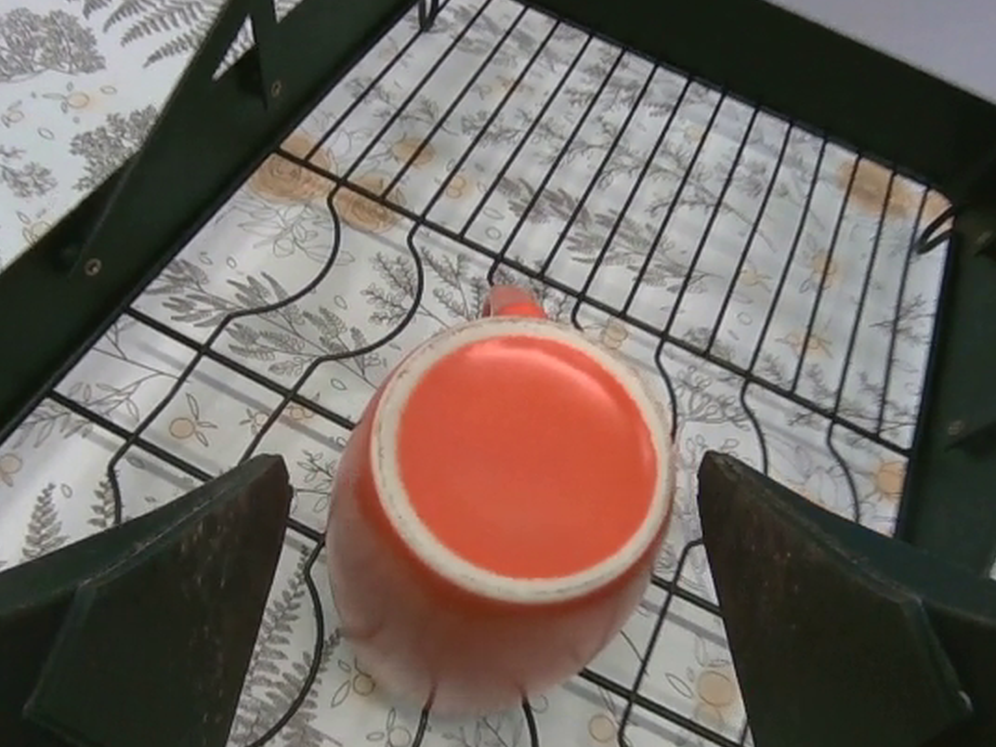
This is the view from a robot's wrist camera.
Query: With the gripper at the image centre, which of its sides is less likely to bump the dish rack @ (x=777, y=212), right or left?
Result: left
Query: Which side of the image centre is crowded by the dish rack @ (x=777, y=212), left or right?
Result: right
